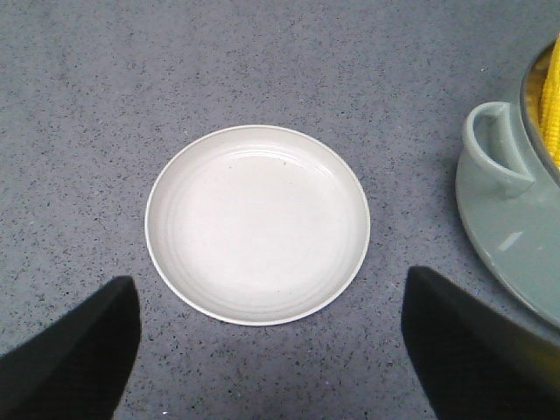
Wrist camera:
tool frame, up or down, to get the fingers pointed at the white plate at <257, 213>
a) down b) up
a)

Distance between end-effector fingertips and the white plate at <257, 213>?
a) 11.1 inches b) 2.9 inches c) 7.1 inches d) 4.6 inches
a)

